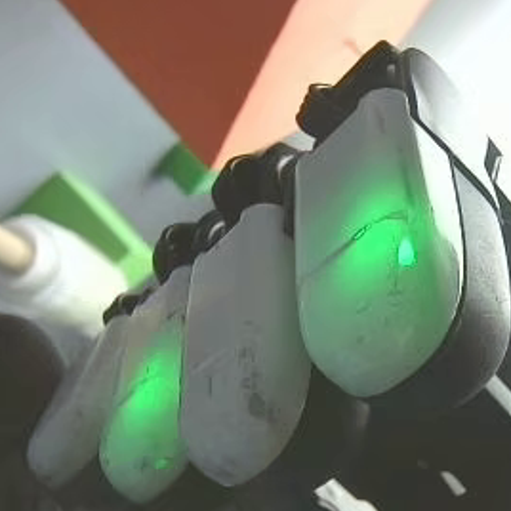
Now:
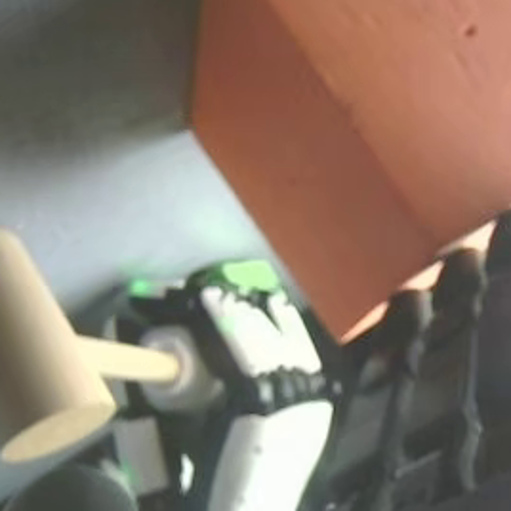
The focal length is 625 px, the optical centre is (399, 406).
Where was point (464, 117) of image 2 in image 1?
out of view
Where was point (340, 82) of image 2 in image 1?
out of view
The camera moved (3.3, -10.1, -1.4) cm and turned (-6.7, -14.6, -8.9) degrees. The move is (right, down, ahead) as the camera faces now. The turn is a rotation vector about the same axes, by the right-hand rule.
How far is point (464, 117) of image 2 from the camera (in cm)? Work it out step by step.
Same point in image 1: out of view, so can't triangulate
Estimated depth ≈ 17.2 cm
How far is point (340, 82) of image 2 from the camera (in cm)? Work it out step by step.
Same point in image 1: out of view, so can't triangulate
Estimated depth ≈ 16.3 cm
